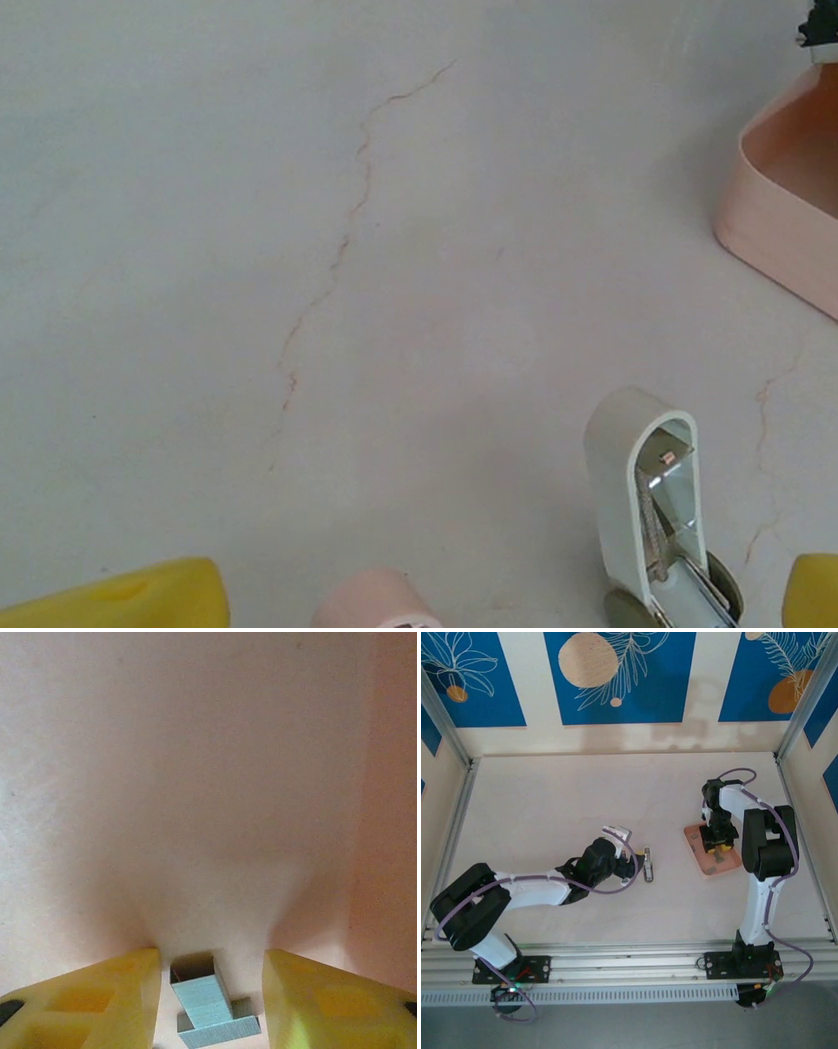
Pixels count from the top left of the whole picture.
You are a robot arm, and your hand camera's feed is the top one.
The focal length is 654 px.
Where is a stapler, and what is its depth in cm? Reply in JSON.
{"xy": [668, 563], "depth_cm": 17.2}
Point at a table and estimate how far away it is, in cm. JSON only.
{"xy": [212, 199], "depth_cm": 25.9}
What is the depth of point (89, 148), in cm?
26.8
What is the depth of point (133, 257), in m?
0.24
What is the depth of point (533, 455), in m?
0.21
